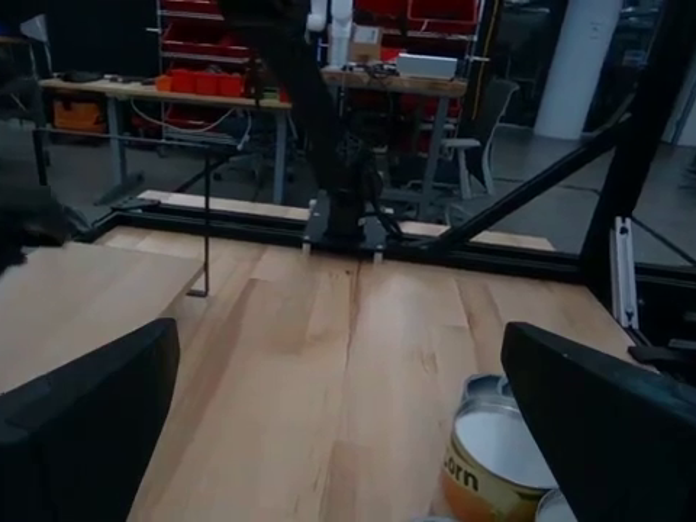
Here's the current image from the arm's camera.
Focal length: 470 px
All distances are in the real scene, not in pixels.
Pixel (137, 161) lies at a distance from pixel (624, 22) of about 188.1 inches.
The vector from pixel (363, 350) to pixel (335, 290) has a length of 5.3 inches.
Between pixel (363, 350) and pixel (237, 273), the one more in the foreground is pixel (363, 350).
In camera coordinates, pixel (137, 161) has a depth of 144.5 inches.
Along the camera's viewing axis, pixel (624, 22) is 188.9 inches out.
In this image, the depth of pixel (335, 290) is roughly 24.4 inches.
